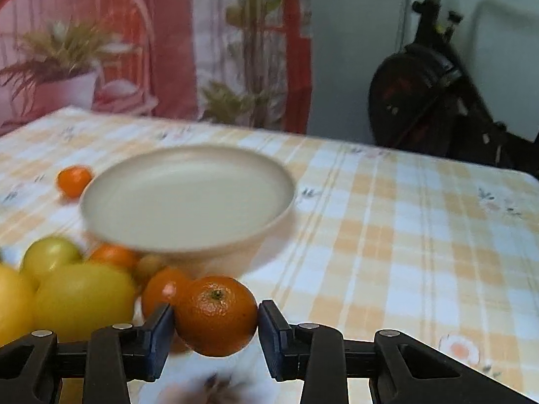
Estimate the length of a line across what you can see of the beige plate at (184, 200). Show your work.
Physical span ≈ 19.1 cm
Opposite edges: (80, 207), (295, 194)
Span in pixels = sqrt((295 - 80)^2 + (207 - 194)^2) = 215 px
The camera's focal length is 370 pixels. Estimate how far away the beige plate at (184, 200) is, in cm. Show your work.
Depth = focal length * physical span / span in pixels = 370 * 19.1 / 215 = 32.9 cm
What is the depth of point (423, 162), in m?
0.422
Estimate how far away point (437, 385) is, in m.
0.060
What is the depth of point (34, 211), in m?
0.360
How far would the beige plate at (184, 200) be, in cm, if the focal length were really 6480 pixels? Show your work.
Depth = focal length * physical span / span in pixels = 6480 * 19.1 / 215 = 575.7 cm
